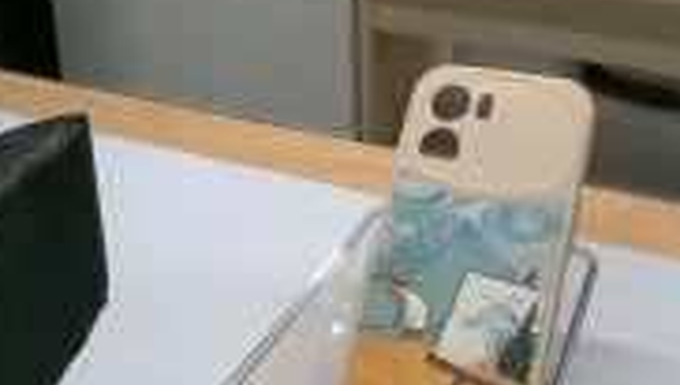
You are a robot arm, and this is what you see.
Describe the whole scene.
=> A beige phone case with a painting-style print stands tilted in a clear container on a white surface with a wood-coloured edge. A dark object juts in from the left. Grey and beige panels are visible in the background.
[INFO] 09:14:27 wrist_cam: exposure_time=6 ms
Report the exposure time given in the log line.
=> The exposure time is 6 ms.
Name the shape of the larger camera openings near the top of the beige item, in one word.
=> Round
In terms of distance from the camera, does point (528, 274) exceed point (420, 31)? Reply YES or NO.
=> NO
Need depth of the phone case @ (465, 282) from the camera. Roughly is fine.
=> around 329mm
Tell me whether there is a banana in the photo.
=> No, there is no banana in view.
